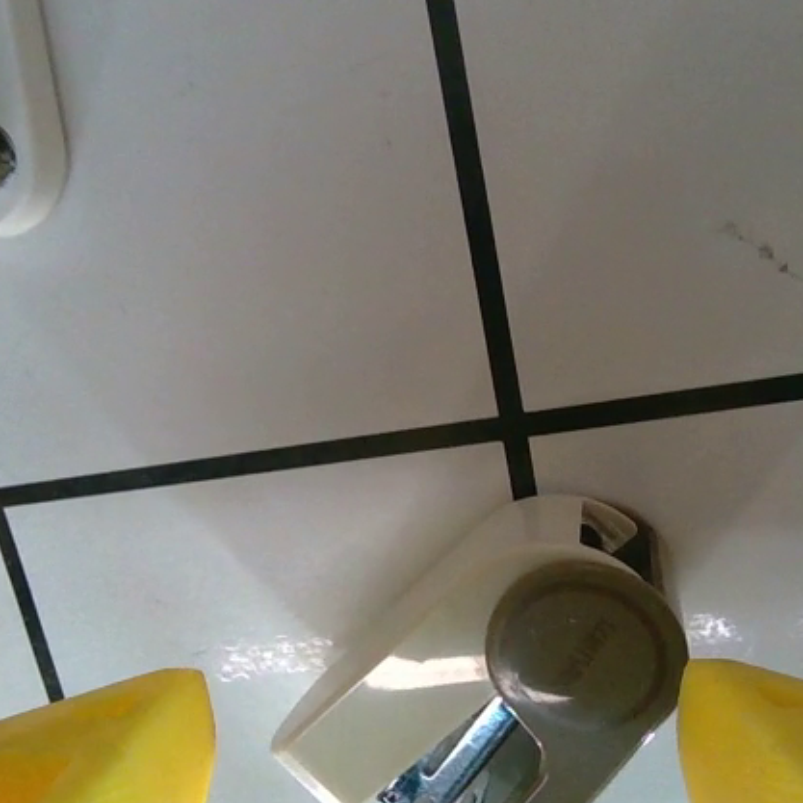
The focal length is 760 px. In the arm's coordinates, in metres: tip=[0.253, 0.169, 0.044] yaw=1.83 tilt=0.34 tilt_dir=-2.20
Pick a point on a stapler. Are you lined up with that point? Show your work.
Stapler: pixel (543, 659)
Going straight down, the gripper lands at: (447, 694)
Error right in the picture ≈ 0.013 m
Error up in the picture ≈ 0.013 m
Picture right, in the arm's axes = (cos(yaw), sin(yaw)) = (cos(1.83), sin(1.83)) = (-0.256, 0.967)
Picture up, in the arm's axes = (-sin(yaw), cos(yaw)) = (-0.967, -0.256)
Move = error right * picture right + error up * picture up = 0.013 * (-0.256, 0.967) + 0.013 * (-0.967, -0.256) = (-0.016, 0.009) m
New position = tip + move = (0.253, 0.169) + (-0.016, 0.009) = (0.237, 0.178) m
Distance to move = sqrt((-0.016)^2 + 0.009^2) = 0.018 m
Lined up (within 0.02 m)? 0.018 < 0.02, so yes
